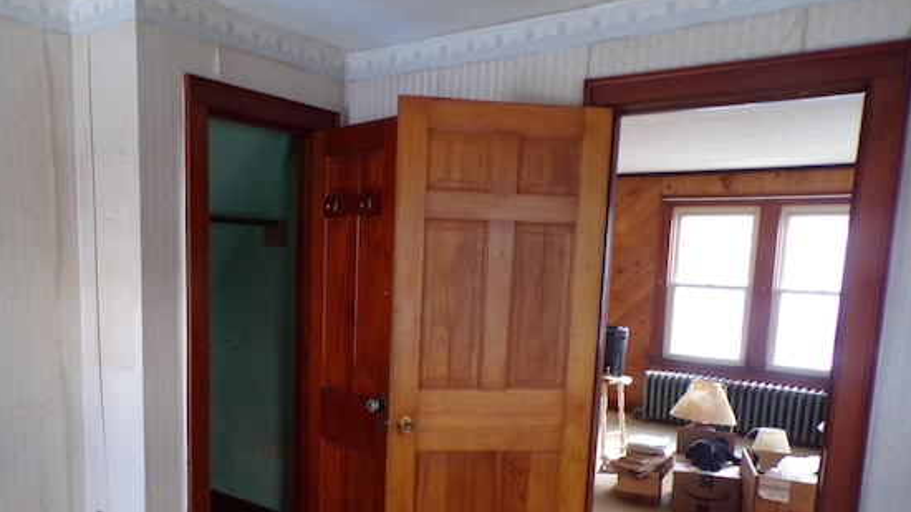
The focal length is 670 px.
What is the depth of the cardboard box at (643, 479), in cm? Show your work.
Opposite edges: (615, 468), (672, 468)
Actual size: about 36.3 cm
Size in pixels = 672 - 615 = 57 px
Depth = focal length * actual size / size in pixels = 670 * 36.3 / 57 = 426.7 cm
